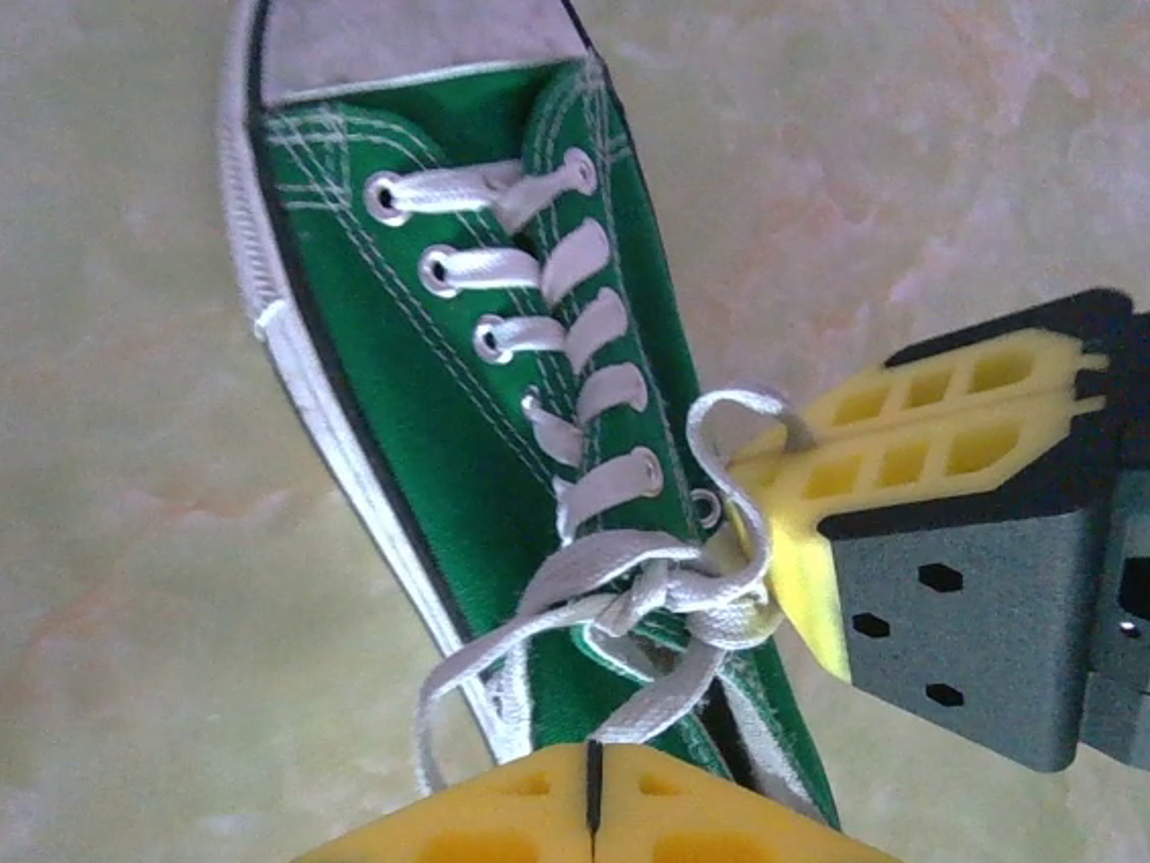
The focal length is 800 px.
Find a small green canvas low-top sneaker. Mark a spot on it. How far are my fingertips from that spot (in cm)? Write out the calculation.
Where the fingertips would meet: pixel (595, 738), depth: about 9.5 cm
Small green canvas low-top sneaker: pixel (448, 249), depth: about 15.9 cm
Forward = object depth - fingertip depth = 15.9 - 9.5 = 6.4 cm
Right of the fingertips: about -2.8 cm
Down from the fingertips: about -7.7 cm
Distance = sqrt(forward^2 + right^2 + down^2) = sqrt(6.4^2 + (-2.8)^2 + (-7.7)^2) = 10.4 cm
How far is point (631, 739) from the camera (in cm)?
13.2
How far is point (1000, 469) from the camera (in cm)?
10.8
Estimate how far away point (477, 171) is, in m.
0.156
